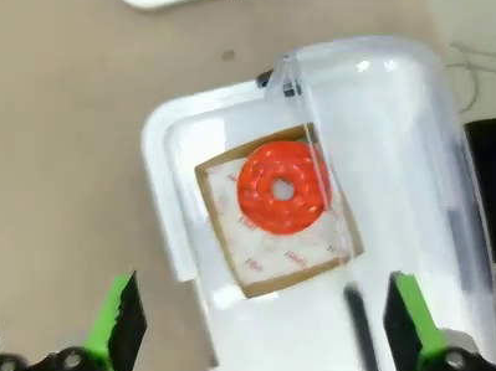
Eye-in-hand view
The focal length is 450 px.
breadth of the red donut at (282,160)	8.0 cm
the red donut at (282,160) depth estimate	42.9 cm
